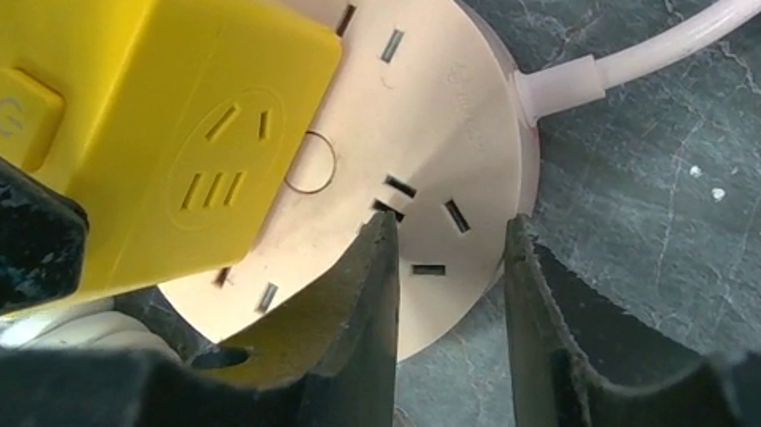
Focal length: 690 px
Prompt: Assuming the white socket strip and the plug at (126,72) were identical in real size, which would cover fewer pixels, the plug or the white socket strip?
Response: The white socket strip

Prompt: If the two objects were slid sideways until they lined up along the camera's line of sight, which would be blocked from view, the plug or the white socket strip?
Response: The white socket strip

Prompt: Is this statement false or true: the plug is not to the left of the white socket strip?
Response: False

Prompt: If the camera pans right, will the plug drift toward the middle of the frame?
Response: No

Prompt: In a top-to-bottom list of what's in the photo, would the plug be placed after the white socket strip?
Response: No

